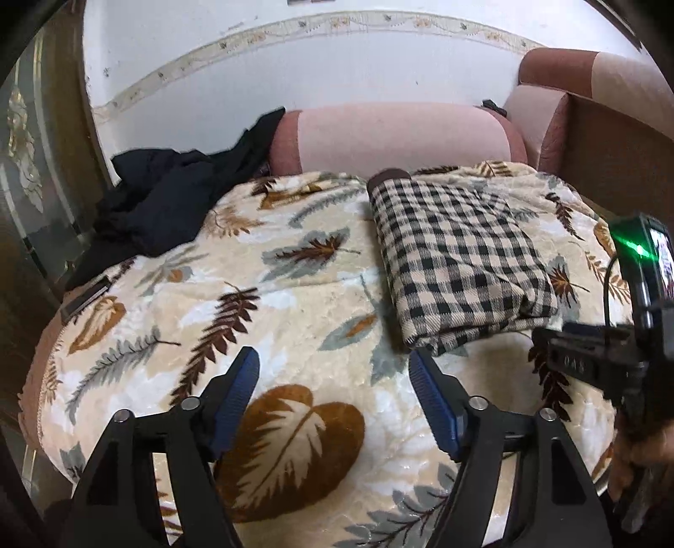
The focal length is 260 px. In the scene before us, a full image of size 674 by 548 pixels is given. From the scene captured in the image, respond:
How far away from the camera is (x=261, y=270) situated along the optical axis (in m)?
0.388

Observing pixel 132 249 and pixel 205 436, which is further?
pixel 132 249

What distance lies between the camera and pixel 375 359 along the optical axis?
250 millimetres

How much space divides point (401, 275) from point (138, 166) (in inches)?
25.96

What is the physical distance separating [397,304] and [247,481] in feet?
0.722

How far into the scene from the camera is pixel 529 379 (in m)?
0.193

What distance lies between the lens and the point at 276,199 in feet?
1.969

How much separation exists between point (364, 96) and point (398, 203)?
0.668 meters

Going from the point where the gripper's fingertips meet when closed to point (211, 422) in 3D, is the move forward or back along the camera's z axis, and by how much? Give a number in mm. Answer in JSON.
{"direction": "back", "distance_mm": 65}

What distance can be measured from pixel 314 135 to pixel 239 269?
1.501ft

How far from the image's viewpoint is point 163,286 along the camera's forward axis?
35.1cm

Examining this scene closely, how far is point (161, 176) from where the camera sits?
1.600ft

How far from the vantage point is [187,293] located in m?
0.339

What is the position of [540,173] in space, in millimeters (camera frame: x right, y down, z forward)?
(589, -314, 523)

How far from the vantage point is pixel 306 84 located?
28.34 inches

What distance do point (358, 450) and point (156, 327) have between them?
296 mm

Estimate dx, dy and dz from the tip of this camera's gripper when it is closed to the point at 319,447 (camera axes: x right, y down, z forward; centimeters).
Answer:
(-1.4, 10.2, 5.3)

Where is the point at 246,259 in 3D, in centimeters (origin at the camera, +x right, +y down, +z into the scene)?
(-15.0, -3.8, 41.8)

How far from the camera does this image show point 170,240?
1.534ft

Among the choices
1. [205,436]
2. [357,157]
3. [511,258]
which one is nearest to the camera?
[205,436]

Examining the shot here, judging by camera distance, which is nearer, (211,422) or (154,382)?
(211,422)

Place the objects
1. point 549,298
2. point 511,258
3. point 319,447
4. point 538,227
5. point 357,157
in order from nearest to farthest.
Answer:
point 319,447
point 549,298
point 511,258
point 538,227
point 357,157

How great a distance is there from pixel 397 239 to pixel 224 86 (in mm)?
922

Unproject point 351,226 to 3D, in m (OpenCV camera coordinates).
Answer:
(0.029, -0.103, 0.467)

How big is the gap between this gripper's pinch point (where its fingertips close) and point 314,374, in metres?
0.127

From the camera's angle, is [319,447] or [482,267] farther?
[482,267]

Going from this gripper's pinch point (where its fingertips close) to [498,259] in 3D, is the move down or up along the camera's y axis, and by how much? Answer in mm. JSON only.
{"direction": "up", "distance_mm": 62}
